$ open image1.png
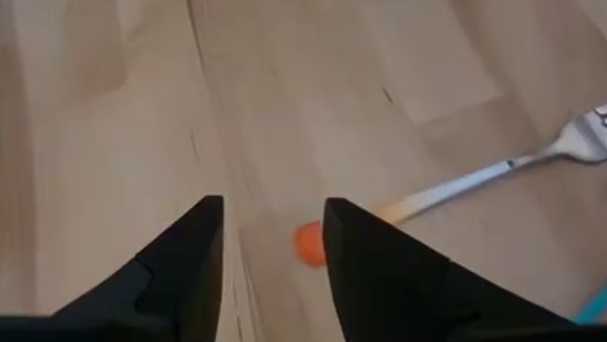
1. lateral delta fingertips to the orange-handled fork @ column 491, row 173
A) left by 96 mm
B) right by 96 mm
B
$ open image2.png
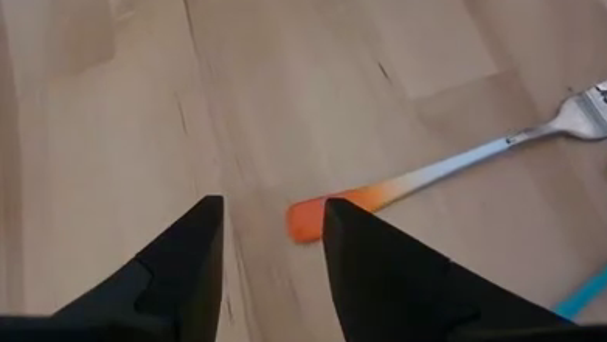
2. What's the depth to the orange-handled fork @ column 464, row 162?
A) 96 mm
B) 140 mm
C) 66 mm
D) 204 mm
D
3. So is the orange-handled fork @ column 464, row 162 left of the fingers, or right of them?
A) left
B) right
B
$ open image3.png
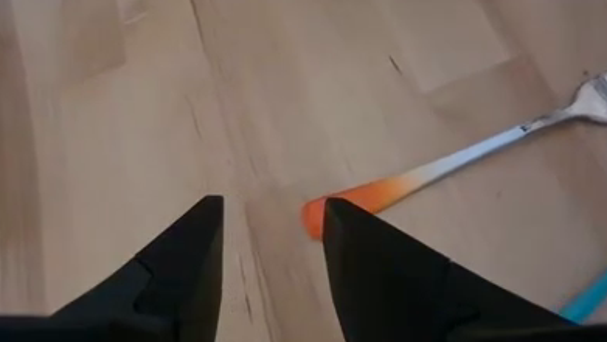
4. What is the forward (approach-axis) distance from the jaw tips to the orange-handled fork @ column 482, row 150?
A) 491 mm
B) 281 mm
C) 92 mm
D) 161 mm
C
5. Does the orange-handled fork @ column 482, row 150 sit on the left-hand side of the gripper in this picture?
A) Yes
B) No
B
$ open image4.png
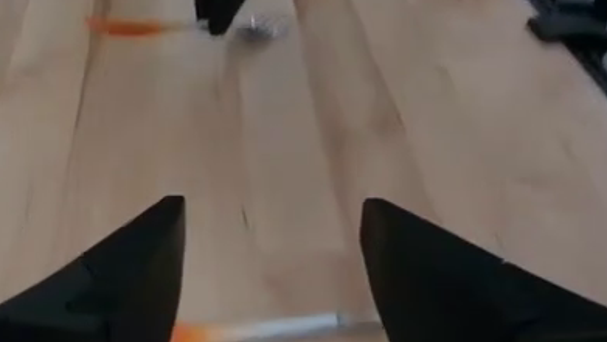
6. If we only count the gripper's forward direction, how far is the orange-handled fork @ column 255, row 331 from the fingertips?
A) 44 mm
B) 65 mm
B
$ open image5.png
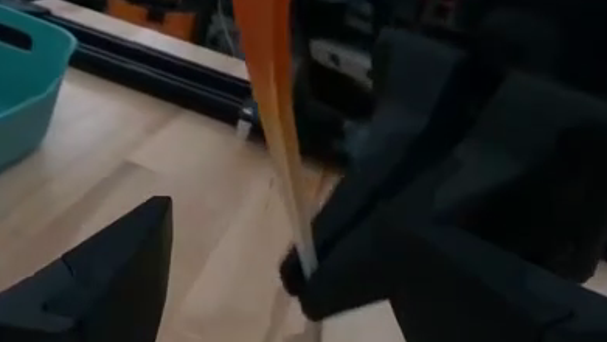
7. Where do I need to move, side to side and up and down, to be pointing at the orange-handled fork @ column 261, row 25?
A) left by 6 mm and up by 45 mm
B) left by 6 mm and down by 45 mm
A
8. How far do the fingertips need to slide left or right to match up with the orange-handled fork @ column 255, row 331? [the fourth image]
Left by 3 mm.
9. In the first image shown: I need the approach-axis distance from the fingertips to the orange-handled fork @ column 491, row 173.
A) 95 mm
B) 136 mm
A
